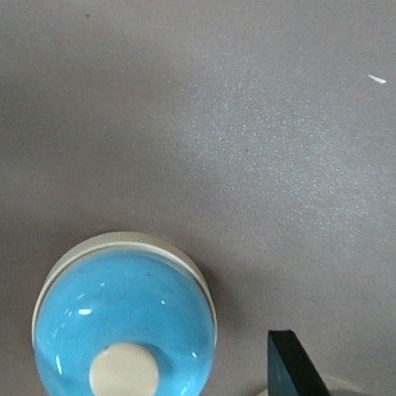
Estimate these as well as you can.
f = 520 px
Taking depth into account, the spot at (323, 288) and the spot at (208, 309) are 46 mm apart.
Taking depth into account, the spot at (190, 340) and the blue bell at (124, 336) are 20 mm apart.
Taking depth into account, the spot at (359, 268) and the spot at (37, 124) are 126 mm apart.
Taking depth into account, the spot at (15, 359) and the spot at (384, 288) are 137 mm apart.
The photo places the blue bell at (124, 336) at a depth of 150 mm.
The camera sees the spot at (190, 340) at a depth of 158 mm.
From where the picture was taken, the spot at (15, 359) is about 188 mm away.
